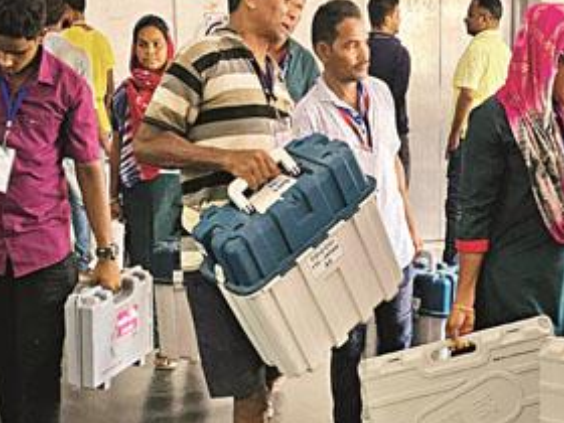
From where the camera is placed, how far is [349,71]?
3.52 m

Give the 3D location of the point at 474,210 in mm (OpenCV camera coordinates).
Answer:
(479, -3, 2843)

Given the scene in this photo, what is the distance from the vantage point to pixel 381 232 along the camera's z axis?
2813 millimetres

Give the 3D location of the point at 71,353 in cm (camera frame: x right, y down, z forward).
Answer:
(-64, 44, 360)

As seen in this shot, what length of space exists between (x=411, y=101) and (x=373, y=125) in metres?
4.62

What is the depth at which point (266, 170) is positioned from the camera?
2.65 meters

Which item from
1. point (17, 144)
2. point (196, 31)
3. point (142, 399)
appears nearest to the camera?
point (17, 144)

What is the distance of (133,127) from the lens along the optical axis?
5.03 metres

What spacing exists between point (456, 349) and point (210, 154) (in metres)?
0.75

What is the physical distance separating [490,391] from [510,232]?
40cm

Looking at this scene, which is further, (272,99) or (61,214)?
(61,214)

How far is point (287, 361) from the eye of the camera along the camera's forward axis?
2676mm

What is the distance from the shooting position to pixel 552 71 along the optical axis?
2.76m

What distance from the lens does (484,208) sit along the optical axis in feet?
9.31

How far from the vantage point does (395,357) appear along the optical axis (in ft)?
9.08

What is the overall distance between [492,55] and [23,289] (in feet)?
10.5

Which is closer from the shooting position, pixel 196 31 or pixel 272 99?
pixel 272 99

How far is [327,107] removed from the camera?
354cm

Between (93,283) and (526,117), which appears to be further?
(93,283)

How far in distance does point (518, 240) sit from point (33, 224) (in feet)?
4.54

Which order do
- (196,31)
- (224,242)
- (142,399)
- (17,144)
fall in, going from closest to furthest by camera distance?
(224,242)
(17,144)
(142,399)
(196,31)

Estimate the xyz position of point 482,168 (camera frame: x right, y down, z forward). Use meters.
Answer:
(0.50, -0.11, 2.83)

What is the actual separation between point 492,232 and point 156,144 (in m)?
0.86
